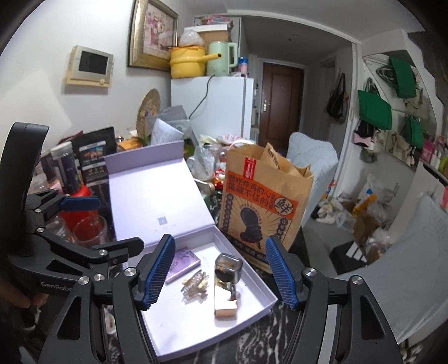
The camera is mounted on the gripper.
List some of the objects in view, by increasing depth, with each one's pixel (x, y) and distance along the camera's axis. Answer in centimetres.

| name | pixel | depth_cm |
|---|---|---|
| silver hair claw clip | [197, 285] | 27.8 |
| brown paper bag | [265, 195] | 28.2 |
| purple small box | [184, 260] | 34.5 |
| lavender gift box | [154, 193] | 39.7 |
| clear plastic container | [215, 149] | 70.3 |
| yellow pot | [189, 61] | 77.9 |
| light green kettle | [221, 67] | 83.9 |
| white refrigerator | [226, 109] | 93.9 |
| black pouch bag | [334, 107] | 153.2 |

